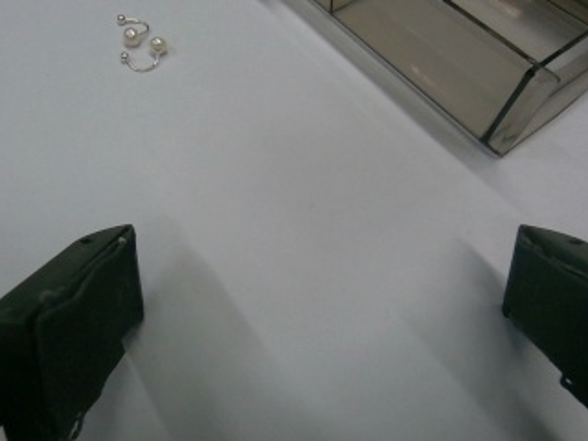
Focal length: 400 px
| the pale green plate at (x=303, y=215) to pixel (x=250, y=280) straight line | not found |
| measured depth of pixel (x=6, y=267) | 10.3 cm |
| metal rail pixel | not in view |
